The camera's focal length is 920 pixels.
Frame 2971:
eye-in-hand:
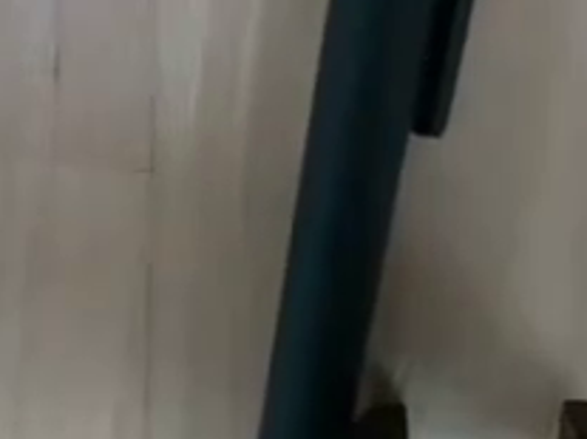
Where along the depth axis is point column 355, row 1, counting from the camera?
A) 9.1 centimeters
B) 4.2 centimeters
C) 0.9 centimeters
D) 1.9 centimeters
A)

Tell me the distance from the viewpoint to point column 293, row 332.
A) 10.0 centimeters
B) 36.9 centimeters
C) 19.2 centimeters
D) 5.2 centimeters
A)

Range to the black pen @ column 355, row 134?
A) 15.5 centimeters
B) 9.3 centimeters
B)

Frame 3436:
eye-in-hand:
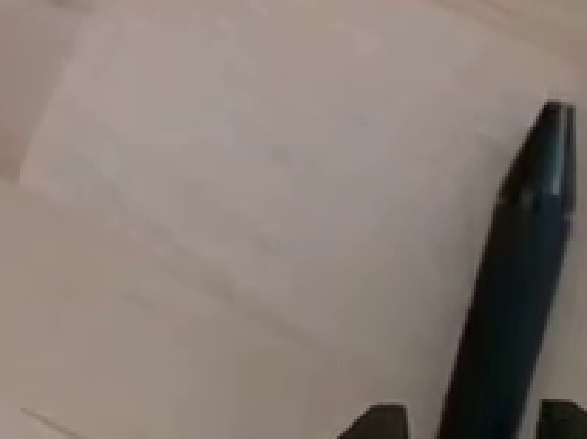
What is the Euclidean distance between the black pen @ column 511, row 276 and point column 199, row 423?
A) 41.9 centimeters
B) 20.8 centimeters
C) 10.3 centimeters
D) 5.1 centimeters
D)

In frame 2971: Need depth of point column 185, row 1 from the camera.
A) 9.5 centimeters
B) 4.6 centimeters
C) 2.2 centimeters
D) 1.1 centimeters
A)

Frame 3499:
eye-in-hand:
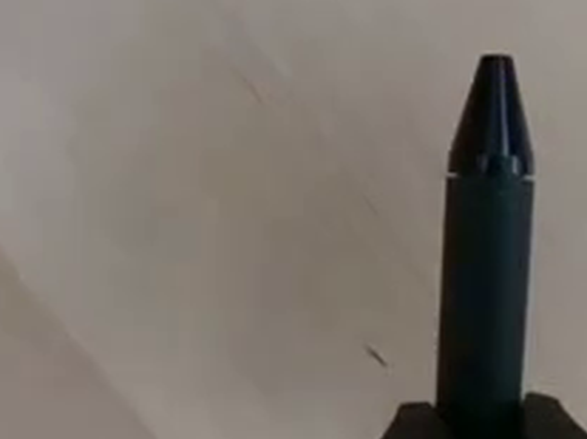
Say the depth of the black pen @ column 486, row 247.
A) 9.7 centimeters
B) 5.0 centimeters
A)

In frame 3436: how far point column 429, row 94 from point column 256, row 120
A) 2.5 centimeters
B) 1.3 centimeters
A)

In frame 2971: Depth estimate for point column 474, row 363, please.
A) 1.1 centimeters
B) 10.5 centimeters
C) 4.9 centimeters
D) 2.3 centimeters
B)

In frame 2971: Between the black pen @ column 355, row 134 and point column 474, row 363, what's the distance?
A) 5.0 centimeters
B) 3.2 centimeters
B)

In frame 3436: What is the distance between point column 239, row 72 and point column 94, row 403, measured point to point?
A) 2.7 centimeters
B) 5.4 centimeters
B)

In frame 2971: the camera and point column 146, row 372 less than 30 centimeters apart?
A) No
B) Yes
B)

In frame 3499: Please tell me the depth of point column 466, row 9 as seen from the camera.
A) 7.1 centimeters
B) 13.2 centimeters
B)

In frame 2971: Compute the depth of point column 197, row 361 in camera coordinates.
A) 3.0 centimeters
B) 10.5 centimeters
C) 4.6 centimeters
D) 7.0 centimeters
B)

